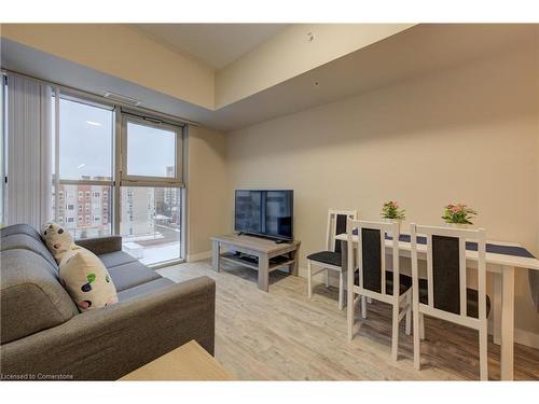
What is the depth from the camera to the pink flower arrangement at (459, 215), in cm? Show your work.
Edge pixels: (442, 212), (477, 215)
Physical size across the line of sight ≈ 28.6 cm
Size in the image = √((477 − 442)² + (215 − 212)²) = 35 px
Focal length ≈ 220 px
Depth = focal length × physical size ÷ size in the image = 220 × 28.6 ÷ 35 = 179.8 cm
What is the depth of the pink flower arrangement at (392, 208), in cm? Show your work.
Edge pixels: (381, 210), (405, 210)
Physical size across the line of sight ≈ 23.5 cm
Size in the image = 405 − 381 = 24 px
Depth = focal length × physical size ÷ size in the image = 220 × 23.5 ÷ 24 = 215.4 cm
